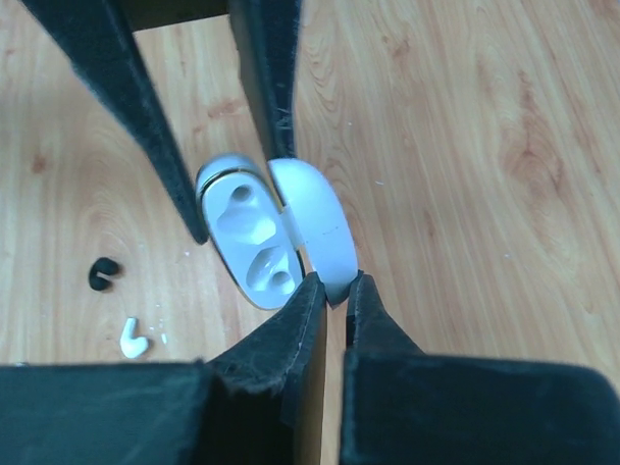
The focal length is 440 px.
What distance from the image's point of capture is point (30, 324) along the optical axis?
368 millimetres

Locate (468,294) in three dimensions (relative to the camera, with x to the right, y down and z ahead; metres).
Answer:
(0.131, 0.051, 0.350)

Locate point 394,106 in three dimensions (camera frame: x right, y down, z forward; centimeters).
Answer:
(8.0, -11.9, 40.7)

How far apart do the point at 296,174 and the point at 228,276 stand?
25.6cm

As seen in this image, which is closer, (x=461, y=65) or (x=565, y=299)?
(x=565, y=299)

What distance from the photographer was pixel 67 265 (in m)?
0.381

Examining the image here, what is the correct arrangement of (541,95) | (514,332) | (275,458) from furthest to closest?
1. (541,95)
2. (514,332)
3. (275,458)

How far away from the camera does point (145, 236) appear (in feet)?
1.262

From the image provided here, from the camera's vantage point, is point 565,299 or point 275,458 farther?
point 565,299

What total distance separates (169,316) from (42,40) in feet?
1.021

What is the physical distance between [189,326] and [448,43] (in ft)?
1.175

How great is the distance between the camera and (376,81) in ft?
1.366

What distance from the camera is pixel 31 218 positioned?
1.301 feet

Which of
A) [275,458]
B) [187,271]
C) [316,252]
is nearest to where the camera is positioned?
[275,458]

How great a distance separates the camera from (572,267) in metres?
0.350

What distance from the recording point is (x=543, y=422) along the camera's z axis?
0.029 m

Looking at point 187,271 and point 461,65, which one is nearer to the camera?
point 187,271

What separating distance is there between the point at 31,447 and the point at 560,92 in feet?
1.558

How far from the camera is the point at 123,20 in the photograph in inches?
4.24

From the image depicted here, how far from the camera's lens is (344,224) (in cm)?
12.8

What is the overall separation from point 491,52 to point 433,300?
0.839ft

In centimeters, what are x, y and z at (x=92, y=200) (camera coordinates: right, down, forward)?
(-18.8, -2.8, 39.8)

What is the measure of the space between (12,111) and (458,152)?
0.414m
